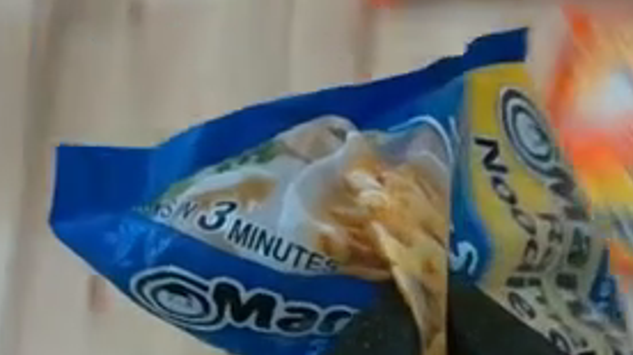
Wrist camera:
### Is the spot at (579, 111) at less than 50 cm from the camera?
yes

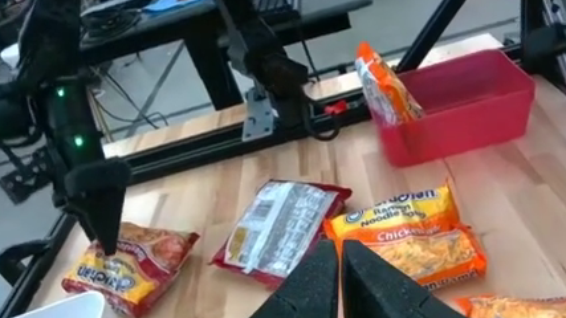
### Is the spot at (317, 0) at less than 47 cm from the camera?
no

